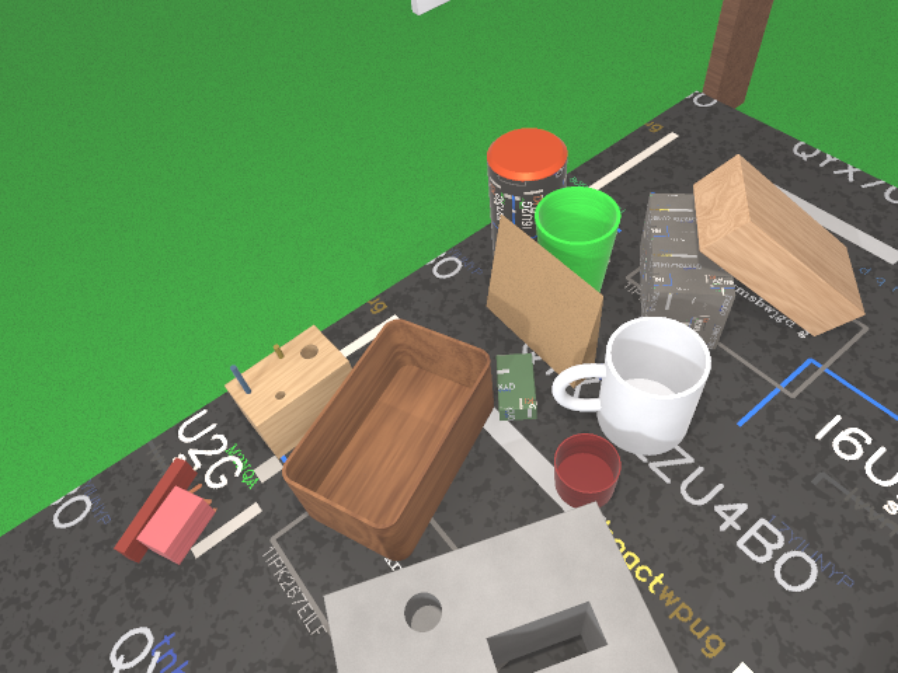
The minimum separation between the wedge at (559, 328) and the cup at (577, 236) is 0.009 m.
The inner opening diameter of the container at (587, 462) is 0.044 m.
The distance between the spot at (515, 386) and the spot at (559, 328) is 0.057 m.
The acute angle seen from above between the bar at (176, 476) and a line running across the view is 68°.
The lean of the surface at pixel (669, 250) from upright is 90°.
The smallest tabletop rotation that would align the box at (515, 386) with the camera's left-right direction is 90°.
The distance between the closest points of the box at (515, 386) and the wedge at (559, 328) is 0.011 m.
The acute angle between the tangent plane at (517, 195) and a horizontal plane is 90°.
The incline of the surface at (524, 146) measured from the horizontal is 0°.
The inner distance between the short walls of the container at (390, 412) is 0.148 m.
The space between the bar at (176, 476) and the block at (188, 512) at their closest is 0.004 m.
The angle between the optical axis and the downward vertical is 37°.
